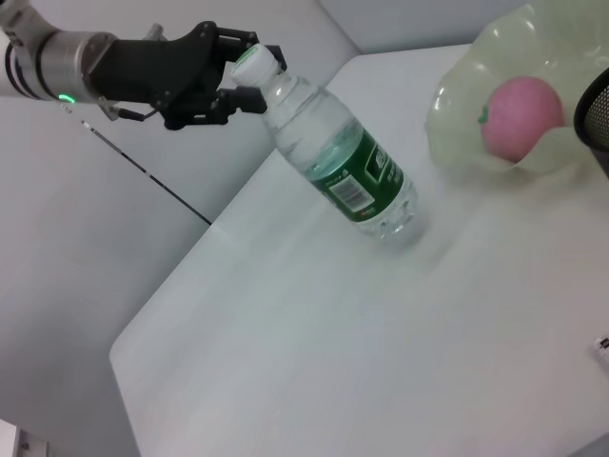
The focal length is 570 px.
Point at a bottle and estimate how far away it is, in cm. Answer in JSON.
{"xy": [318, 135], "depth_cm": 43.1}
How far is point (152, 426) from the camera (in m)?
0.633
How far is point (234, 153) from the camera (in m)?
0.909
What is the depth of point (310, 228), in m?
0.670
